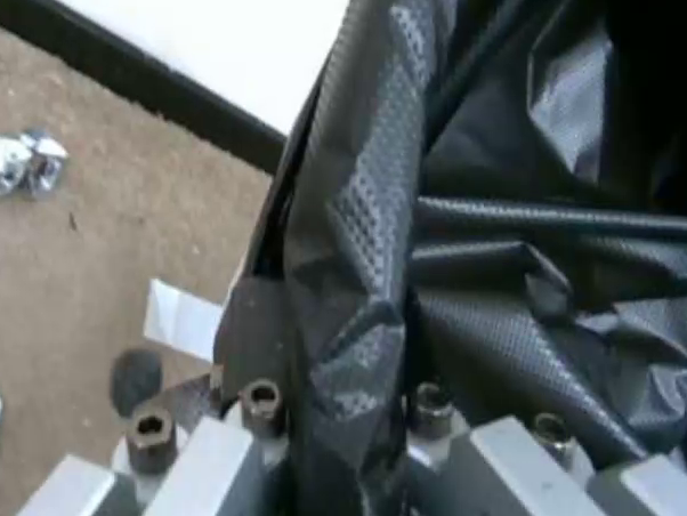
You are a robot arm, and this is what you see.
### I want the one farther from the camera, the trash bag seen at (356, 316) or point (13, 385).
Point (13, 385).

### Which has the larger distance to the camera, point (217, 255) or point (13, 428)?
Point (217, 255).

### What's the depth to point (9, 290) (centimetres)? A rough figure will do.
48 centimeters.

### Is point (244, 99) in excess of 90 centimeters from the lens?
No.

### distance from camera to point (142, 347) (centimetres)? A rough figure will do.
54 centimeters.

